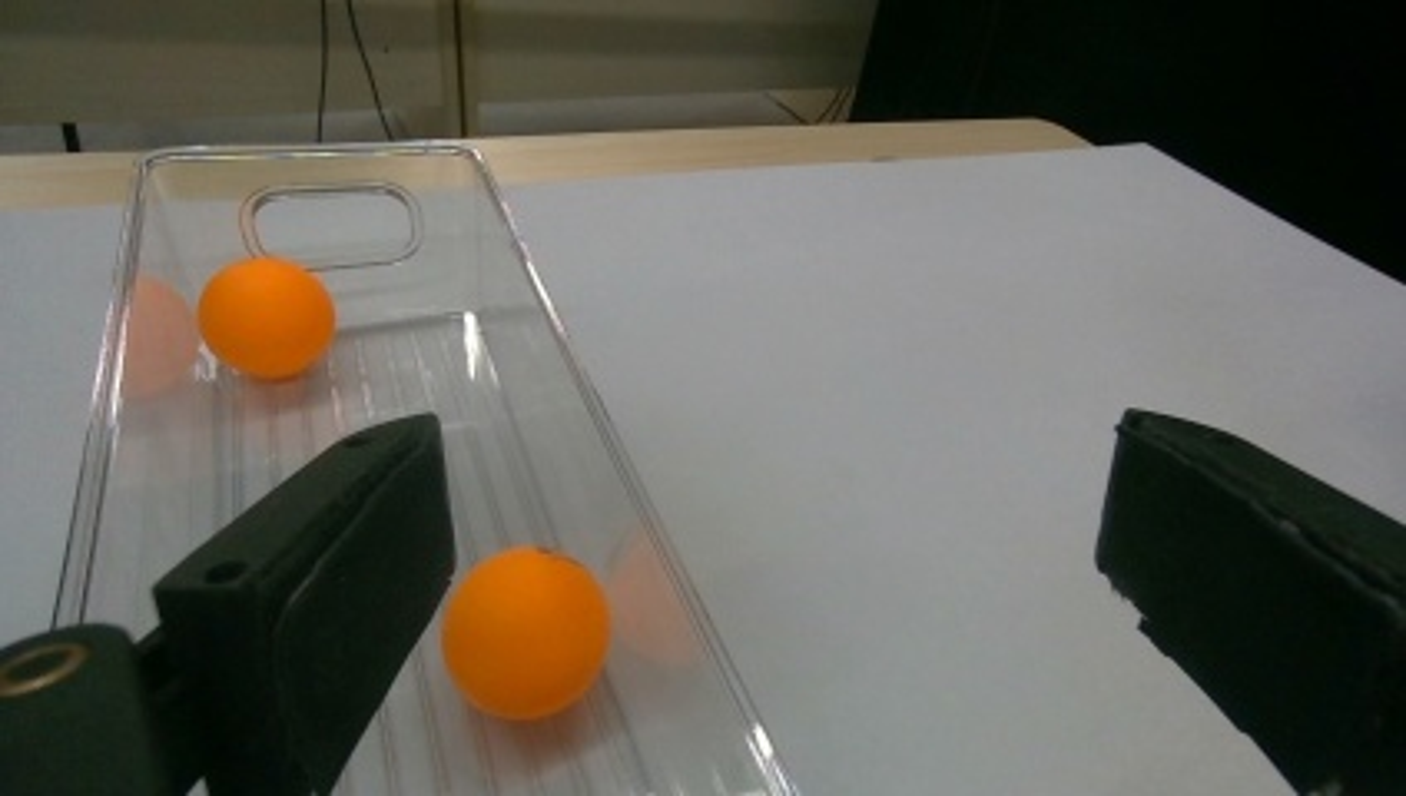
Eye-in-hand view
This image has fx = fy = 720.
The orange ball near [525, 641] less wide than 0.09 meters? yep
